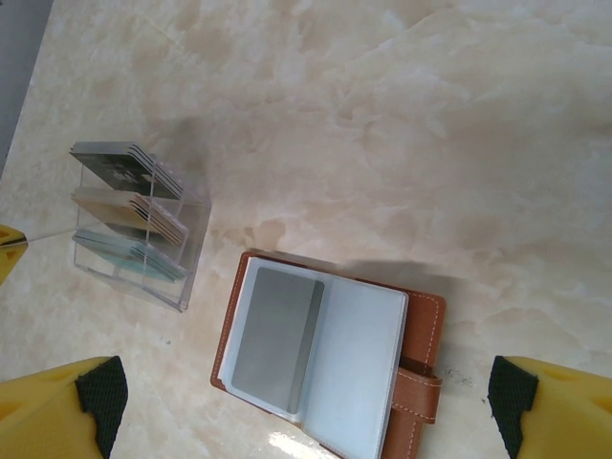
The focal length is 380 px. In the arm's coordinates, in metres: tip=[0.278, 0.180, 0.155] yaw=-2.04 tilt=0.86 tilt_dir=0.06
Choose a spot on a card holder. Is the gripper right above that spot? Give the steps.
Card holder: pixel (417, 386)
Where the gripper would land: (429, 353)
Error right in the image ~ -0.005 m
Error up in the image ~ -0.016 m
Image right, in the arm's axes = (cos(yaw), sin(yaw)) = (cos(-2.04), sin(-2.04)) = (-0.452, -0.892)
Image up, in the arm's axes = (-sin(yaw), cos(yaw)) = (0.892, -0.452)
Move = error right * image right + error up * image up = -0.005 * (-0.452, -0.892) + (-0.016) * (0.892, -0.452) = (-0.012, 0.012) m
Goal = tip + move = (0.278, 0.180) + (-0.012, 0.012) = (0.266, 0.192) m
Length of the move = sqrt((-0.012)**2 + 0.012**2) = 0.017 m
Lined up (within 0.02 m)? 0.017 < 0.02, so yes
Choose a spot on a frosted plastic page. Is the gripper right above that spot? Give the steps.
Frosted plastic page: pixel (356, 358)
Where the gripper would land: (429, 353)
Error right in the image ~ -0.041 m
Error up in the image ~ -0.003 m
Image right, in the arm's axes = (cos(yaw), sin(yaw)) = (cos(-2.04), sin(-2.04)) = (-0.452, -0.892)
Image up, in the arm's axes = (-sin(yaw), cos(yaw)) = (0.892, -0.452)
Move = error right * image right + error up * image up = -0.041 * (-0.452, -0.892) + (-0.003) * (0.892, -0.452) = (0.016, 0.038) m
Goal = tip + move = (0.278, 0.180) + (0.016, 0.038) = (0.294, 0.218) m
Length of the move = sqrt(0.016**2 + 0.038**2) = 0.041 m
Lined up (within 0.02 m)? 0.041 >= 0.02, so no
